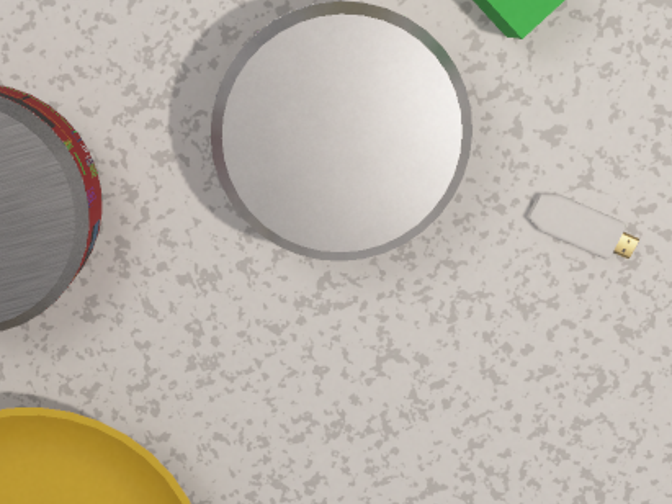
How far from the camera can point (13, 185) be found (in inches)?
13.19

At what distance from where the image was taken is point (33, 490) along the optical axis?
15.48 inches

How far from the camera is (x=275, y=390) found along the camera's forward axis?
39.3cm

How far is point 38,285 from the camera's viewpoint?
0.343 meters

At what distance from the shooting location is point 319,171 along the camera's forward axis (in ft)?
1.113

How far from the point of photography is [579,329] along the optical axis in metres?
0.393
